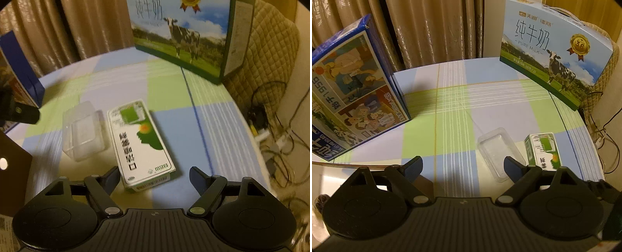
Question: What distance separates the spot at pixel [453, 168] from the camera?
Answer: 24.9 centimeters.

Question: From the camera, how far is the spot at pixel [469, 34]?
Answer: 105.0 centimeters.

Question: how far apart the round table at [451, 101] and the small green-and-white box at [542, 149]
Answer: 22.0 centimeters.

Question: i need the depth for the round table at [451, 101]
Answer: 33.1 centimeters.

